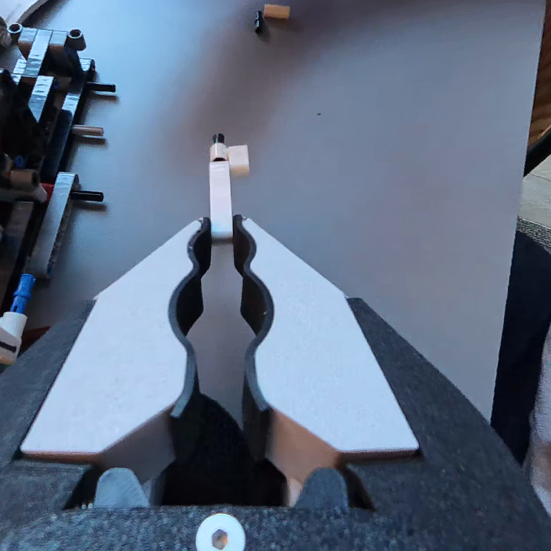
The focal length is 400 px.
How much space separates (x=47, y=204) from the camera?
17.0 centimetres

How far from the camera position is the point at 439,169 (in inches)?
8.74

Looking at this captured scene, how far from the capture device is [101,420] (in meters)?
0.065

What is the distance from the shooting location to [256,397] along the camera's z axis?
0.241 feet

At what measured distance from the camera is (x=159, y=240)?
180 millimetres

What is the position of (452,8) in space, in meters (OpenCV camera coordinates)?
(0.116, -0.182, 0.283)

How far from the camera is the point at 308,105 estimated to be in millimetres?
229

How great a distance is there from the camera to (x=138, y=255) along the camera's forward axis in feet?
0.576

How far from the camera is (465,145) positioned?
9.15 inches

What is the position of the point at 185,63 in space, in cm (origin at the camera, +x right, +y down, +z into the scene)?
(-5.6, -12.7, 22.9)

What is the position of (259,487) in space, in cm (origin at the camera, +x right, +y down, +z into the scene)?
(-0.7, 7.2, 13.8)

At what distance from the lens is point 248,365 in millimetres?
81

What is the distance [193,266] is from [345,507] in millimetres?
67
